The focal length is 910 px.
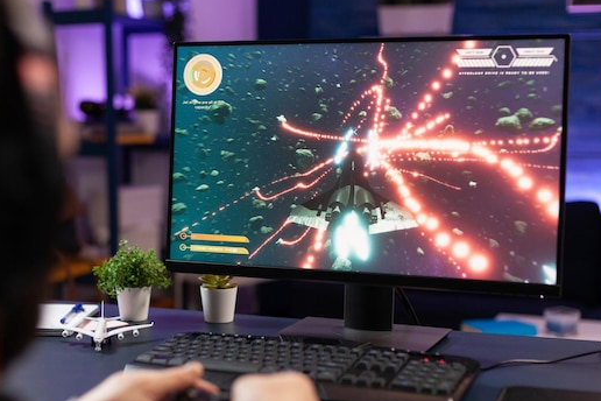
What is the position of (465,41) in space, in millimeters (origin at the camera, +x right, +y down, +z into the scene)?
(246, -237, 1364)

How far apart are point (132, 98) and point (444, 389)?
361 centimetres

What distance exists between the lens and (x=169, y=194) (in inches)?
59.1

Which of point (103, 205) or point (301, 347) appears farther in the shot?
point (103, 205)

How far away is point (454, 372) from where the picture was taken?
1.20 meters

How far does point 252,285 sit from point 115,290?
291 centimetres

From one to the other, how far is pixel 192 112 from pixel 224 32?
3.48 meters

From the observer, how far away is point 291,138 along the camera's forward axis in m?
1.44

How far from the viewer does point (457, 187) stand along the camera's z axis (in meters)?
1.36

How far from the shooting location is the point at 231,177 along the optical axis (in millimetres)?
1482

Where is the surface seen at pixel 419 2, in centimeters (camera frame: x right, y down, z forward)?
(58, -96, 443)

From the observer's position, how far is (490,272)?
1.33m

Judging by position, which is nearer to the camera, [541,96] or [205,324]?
[541,96]

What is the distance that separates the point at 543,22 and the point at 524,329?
202cm

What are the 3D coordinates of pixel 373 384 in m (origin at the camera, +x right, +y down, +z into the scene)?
(0.09, 0.23, 1.16)

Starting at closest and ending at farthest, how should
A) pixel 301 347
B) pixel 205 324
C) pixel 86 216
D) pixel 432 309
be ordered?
pixel 301 347, pixel 205 324, pixel 432 309, pixel 86 216

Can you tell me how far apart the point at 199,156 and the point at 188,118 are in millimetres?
69

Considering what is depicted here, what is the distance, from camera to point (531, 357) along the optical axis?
4.55 feet

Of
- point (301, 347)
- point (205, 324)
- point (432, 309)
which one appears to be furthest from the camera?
point (432, 309)

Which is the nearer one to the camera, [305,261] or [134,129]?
[305,261]

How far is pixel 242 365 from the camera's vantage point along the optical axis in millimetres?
1228

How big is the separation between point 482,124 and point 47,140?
0.90 m

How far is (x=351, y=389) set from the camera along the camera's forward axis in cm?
115
